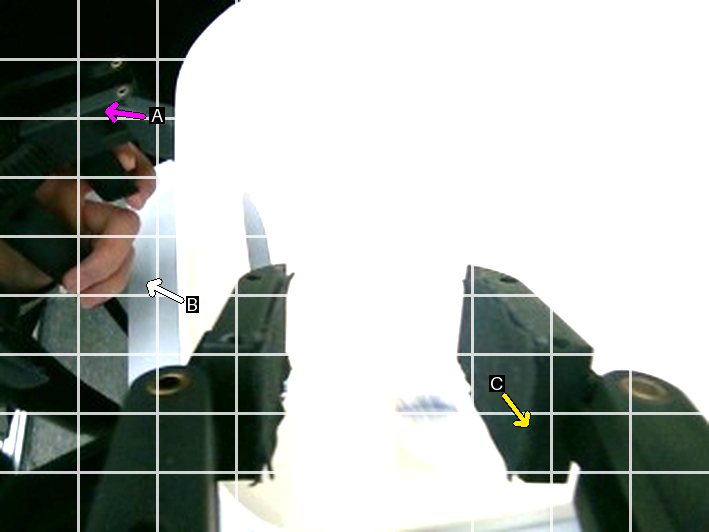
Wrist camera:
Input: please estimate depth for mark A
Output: Roughly 7.3 inches
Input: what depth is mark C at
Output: Roughly 3.0 inches
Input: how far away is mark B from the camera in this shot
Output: Roughly 12.7 inches
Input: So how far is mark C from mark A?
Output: Roughly 7.3 inches
